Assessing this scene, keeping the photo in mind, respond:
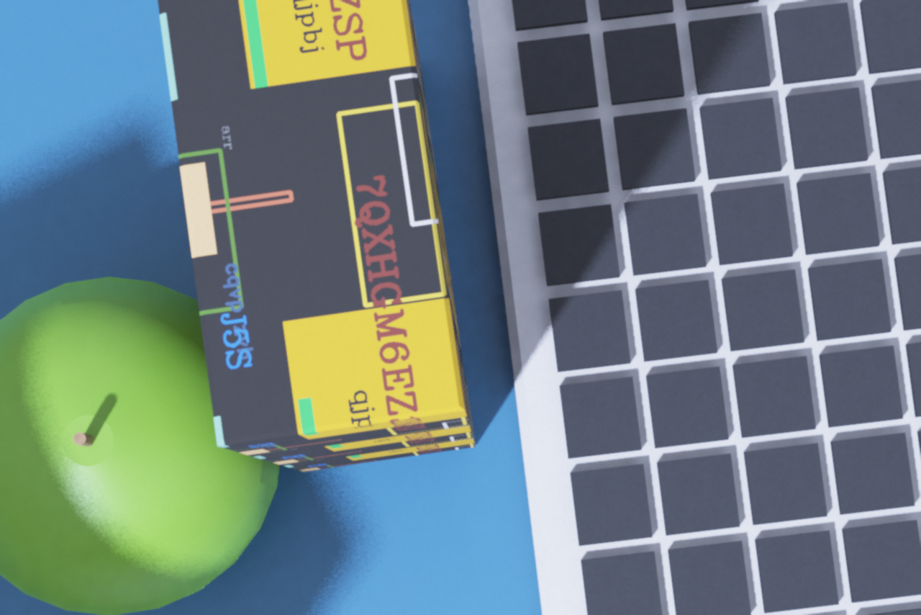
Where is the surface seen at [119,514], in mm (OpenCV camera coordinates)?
(-68, 41, 504)

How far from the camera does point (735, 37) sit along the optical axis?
1.826ft

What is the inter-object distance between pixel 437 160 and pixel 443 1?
3.6 cm

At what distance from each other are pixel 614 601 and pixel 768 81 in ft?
0.388

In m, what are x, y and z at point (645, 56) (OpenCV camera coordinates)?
(0.041, -0.055, 0.556)

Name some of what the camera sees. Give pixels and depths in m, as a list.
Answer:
- box [315,230]: 0.394 m

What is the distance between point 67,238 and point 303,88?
18.8 cm

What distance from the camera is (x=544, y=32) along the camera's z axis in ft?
1.838

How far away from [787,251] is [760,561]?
67 mm

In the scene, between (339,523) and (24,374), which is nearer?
(24,374)

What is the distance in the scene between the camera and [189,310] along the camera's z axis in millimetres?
524

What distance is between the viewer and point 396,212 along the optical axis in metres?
0.394

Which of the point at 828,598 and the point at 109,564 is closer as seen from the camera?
the point at 109,564

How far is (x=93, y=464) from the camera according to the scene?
19.77 inches

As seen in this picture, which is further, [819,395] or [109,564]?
[819,395]

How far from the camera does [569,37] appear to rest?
55.7 cm

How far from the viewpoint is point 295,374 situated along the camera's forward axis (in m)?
0.392

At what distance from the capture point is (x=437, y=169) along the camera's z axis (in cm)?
57.2
